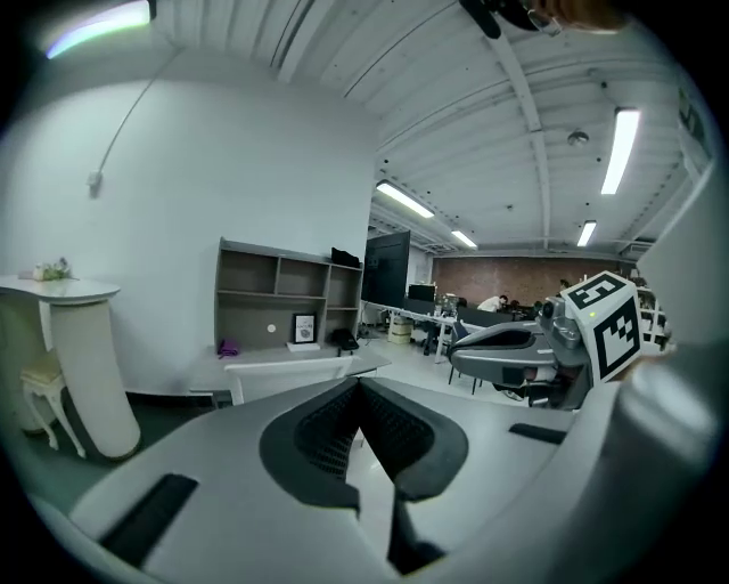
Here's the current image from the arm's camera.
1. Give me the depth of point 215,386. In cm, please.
It's 49.4 cm away.
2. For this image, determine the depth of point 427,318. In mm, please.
That's 2964 mm.
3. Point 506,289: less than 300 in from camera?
Yep.
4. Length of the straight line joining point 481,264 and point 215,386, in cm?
Close to 608.9 cm.
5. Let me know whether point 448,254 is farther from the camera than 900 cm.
Nope.
